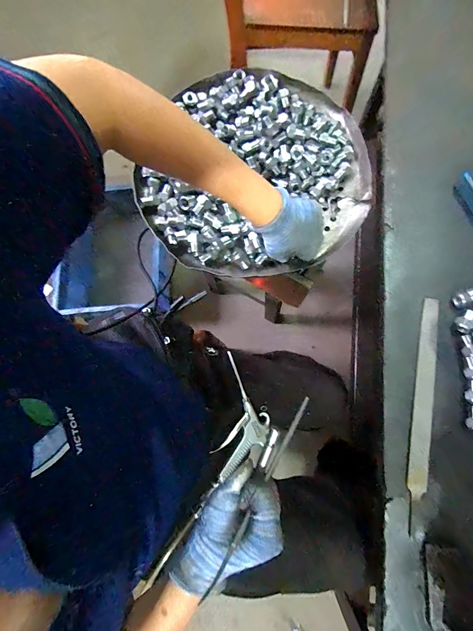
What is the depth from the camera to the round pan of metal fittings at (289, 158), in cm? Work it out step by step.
Opposite edges: (132, 173), (372, 173)
True size parallel to the image plane ≈ 40.1 cm
Apparent size = 372 - 132 = 240 px
Focal length ≈ 300 px
Distance = focal length * true size / apparent size = 300 * 40.1 / 240 = 50.1 cm
